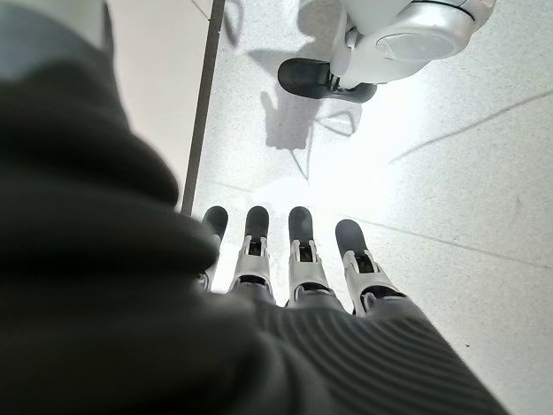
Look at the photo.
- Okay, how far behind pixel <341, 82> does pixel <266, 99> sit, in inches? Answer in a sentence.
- The depth gap between pixel <341, 82> and the farther pixel <266, 99> is 3.1 inches.
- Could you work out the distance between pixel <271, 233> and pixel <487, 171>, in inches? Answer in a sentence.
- Measured point to point, pixel <271, 233> and pixel <487, 171> are 16.5 inches apart.
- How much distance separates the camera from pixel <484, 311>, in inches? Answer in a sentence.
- Pixel <484, 311> sits 21.5 inches from the camera.
